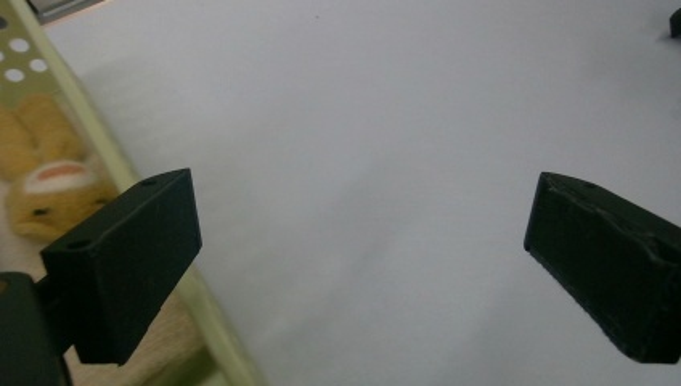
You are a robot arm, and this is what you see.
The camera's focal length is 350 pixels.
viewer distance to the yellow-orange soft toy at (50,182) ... 0.143 m
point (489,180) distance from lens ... 0.225 m
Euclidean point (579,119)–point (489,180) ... 0.091 m
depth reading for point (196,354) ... 0.162 m
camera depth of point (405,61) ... 0.274 m
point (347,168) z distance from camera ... 0.226 m
